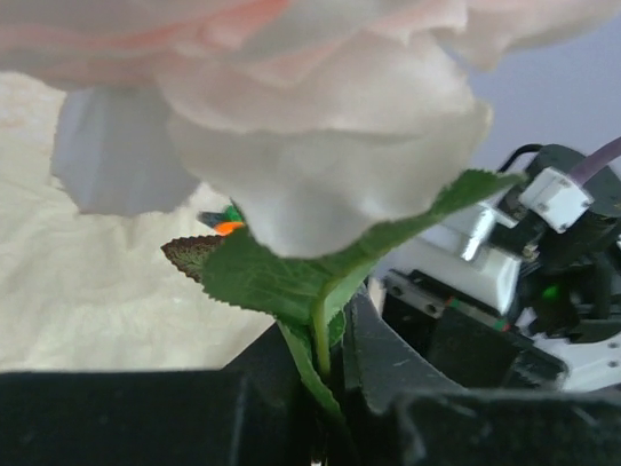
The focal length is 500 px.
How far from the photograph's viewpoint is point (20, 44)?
67 mm

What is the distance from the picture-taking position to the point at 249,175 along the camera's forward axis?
7.4 cm

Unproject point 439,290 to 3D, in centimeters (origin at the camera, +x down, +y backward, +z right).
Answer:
(3.0, -25.9, 6.8)

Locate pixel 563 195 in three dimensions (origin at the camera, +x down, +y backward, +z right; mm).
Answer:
(-19, -246, 130)

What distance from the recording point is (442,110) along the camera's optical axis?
6.7 centimetres

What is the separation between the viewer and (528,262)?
280 millimetres

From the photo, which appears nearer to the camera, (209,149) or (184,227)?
(209,149)

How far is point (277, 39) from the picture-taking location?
6.5 centimetres

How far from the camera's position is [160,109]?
0.075 meters

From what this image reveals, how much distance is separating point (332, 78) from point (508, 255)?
225 millimetres

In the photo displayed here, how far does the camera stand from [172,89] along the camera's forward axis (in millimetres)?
71

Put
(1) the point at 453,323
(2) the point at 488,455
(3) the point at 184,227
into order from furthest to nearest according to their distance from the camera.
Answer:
(3) the point at 184,227 > (1) the point at 453,323 > (2) the point at 488,455

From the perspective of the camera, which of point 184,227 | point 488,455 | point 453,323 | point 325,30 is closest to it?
point 488,455

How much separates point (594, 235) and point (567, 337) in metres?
0.096

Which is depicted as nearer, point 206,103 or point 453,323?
point 206,103

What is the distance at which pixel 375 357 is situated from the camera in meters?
0.093

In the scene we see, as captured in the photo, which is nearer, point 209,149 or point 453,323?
point 209,149

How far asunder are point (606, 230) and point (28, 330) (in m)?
0.495

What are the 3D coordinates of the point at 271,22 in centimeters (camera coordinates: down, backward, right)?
(-2.8, -6.4, -0.5)

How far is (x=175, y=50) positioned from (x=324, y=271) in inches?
1.81

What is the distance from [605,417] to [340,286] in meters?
0.064

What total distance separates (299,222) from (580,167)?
9.46 inches

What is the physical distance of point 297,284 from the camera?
0.314 feet
